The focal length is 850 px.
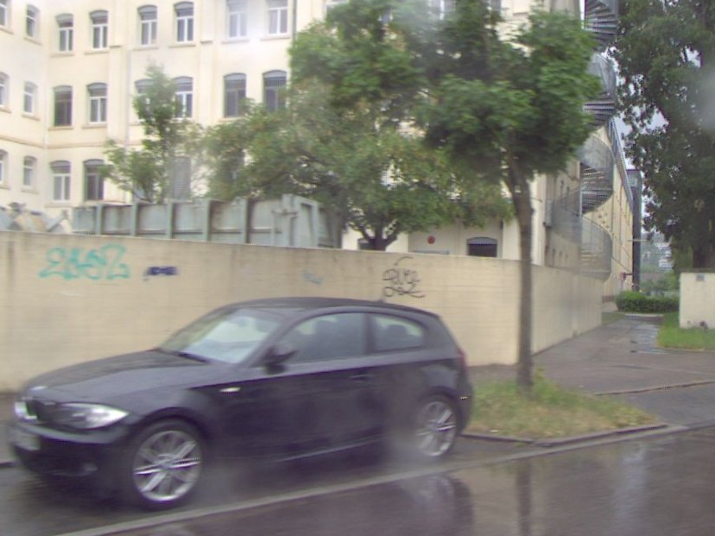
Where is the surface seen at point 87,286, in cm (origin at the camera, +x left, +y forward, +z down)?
(340, 1076, 24)

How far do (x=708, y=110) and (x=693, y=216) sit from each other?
5.61 meters

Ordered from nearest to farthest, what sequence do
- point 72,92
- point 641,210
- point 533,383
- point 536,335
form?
point 533,383 < point 536,335 < point 72,92 < point 641,210

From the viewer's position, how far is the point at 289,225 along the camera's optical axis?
1457cm

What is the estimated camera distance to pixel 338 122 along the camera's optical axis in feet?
55.8

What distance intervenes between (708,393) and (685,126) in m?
41.8

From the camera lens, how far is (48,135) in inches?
1741

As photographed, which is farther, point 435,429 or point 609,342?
point 609,342

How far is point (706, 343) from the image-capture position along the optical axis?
69.9 feet

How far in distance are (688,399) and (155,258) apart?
24.7 ft

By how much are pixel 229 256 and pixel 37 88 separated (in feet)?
120

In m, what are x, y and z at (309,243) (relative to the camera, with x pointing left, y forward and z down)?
(0.73, 12.90, -0.35)

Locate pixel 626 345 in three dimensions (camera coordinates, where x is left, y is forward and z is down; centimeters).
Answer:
(-608, 1911, 170)

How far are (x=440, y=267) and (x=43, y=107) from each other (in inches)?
1398

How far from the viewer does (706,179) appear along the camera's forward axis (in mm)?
42632

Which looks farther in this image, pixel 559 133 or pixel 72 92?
pixel 72 92

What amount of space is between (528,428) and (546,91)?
3.65m

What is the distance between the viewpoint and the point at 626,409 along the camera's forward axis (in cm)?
1008

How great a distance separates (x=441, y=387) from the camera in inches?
309

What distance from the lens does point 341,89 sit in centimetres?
1098

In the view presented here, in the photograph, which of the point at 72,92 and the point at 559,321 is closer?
the point at 559,321

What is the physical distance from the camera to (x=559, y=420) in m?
9.21

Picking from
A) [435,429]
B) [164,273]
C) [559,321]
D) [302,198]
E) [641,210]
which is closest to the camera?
[435,429]
